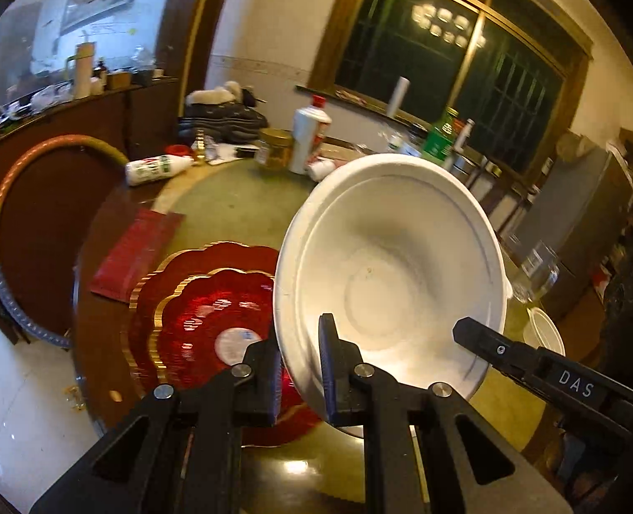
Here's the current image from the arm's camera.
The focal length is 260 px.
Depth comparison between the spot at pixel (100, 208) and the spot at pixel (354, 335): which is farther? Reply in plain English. The spot at pixel (100, 208), by depth.
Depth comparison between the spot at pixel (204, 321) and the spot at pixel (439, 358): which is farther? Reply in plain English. The spot at pixel (204, 321), by depth.
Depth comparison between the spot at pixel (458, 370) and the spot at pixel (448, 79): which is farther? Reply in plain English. The spot at pixel (448, 79), by depth.
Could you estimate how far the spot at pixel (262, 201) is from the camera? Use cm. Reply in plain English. Somewhere near 47.1 centimetres.
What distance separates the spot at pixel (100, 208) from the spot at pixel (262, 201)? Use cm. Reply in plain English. ~32.1 centimetres
